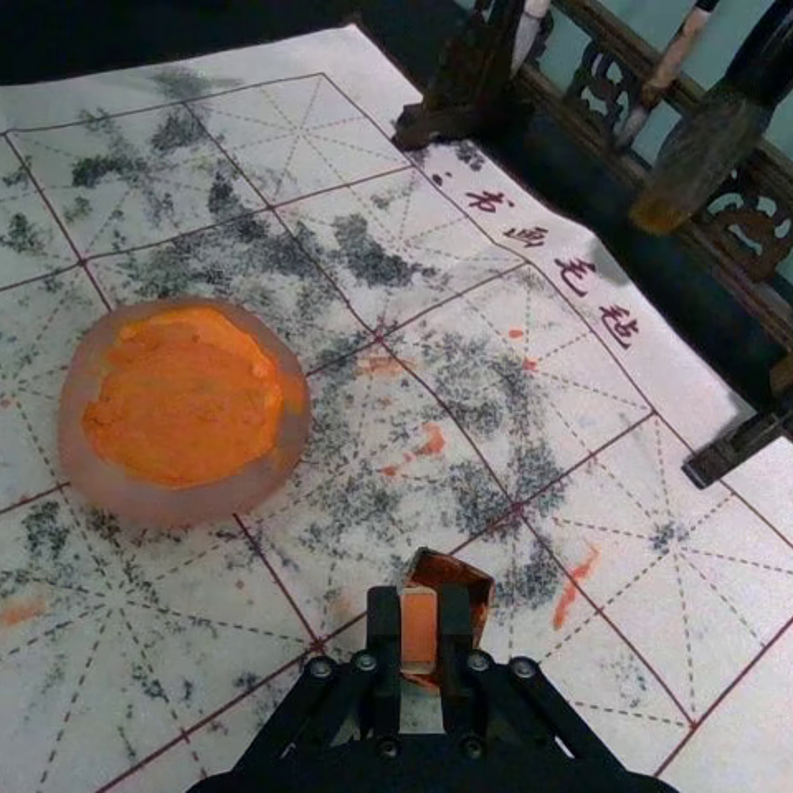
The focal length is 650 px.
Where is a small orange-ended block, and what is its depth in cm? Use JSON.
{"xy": [417, 598], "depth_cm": 15.3}
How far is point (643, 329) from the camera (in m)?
0.339
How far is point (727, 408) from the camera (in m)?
0.324
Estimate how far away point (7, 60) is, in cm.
36.1
